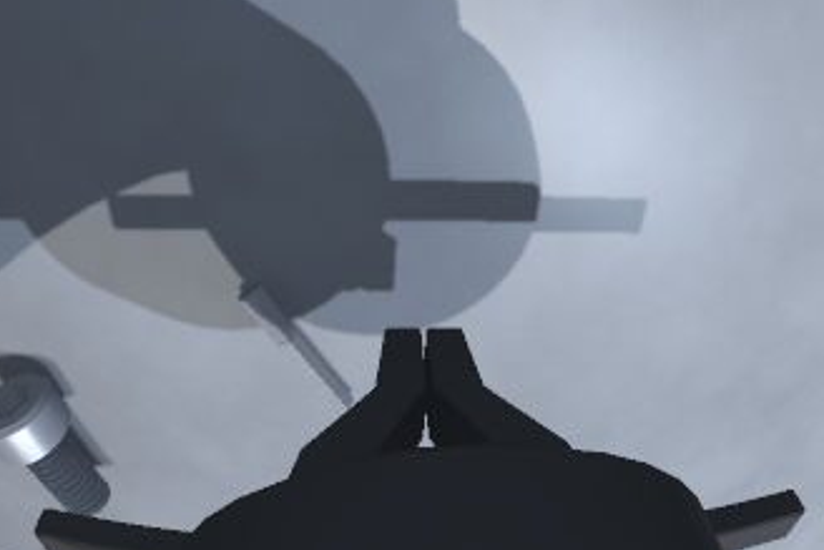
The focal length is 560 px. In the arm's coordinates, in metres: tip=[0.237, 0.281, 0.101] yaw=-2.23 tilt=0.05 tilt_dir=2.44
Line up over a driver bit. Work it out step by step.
Driver bit: at (295, 347)
Going straight down, the gripper lands at: (415, 287)
Gap right in the image ≈ -0.031 m
Gap up in the image ≈ -0.015 m
Image right, in the arm's axes = (cos(yaw), sin(yaw)) = (cos(-2.23), sin(-2.23)) = (-0.612, -0.790)
Image up, in the arm's axes = (-sin(yaw), cos(yaw)) = (0.790, -0.612)
Move = gap right × image right + gap up × image up = -0.031 × (-0.612, -0.790) + (-0.015) × (0.790, -0.612) = (0.007, 0.034) m
New position = tip + move = (0.237, 0.281) + (0.007, 0.034) = (0.244, 0.315) m
Length of the move = √(0.007² + 0.034²) = 0.035 m
Already lined up (within 0.02 m)? 0.035 ≥ 0.02, so no
